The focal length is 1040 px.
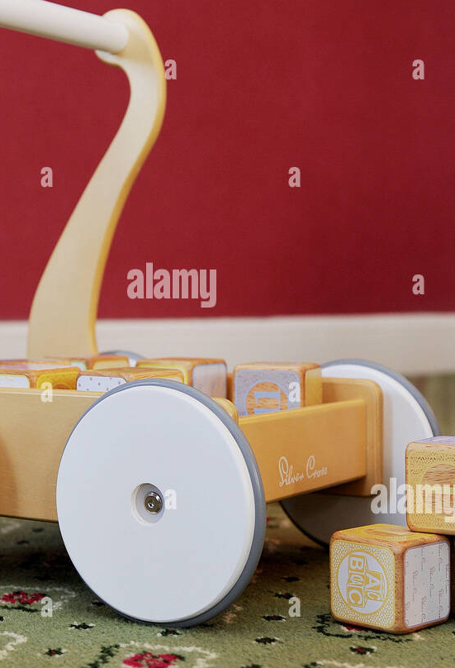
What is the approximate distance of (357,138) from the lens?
3.02m

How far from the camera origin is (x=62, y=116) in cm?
267

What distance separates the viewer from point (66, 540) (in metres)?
0.99

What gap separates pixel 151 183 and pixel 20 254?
1.32 feet

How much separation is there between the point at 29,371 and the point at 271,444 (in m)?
0.28

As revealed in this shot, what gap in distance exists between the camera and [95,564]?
0.97 meters

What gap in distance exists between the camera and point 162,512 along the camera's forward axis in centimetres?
94

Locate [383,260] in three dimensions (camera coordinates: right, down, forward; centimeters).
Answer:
(46, -22, 309)

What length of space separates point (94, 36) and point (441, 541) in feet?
2.49

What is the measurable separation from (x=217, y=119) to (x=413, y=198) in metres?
0.67

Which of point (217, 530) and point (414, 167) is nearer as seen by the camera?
point (217, 530)

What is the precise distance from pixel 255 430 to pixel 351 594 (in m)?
0.18

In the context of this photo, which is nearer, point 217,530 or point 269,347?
point 217,530

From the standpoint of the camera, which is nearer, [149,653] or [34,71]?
[149,653]

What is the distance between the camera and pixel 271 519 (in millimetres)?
1463

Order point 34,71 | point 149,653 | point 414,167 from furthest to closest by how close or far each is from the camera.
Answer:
point 414,167 → point 34,71 → point 149,653

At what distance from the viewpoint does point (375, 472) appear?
46.6 inches

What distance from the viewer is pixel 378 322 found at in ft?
10.1

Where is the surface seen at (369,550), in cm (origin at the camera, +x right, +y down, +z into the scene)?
(13, 20, 95)

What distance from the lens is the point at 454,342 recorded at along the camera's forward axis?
3.21 metres

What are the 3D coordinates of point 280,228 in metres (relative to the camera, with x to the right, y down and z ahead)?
(0.15, -0.30, 2.95)

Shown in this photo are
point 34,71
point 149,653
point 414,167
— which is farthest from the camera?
point 414,167

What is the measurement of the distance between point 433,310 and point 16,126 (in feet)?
4.49
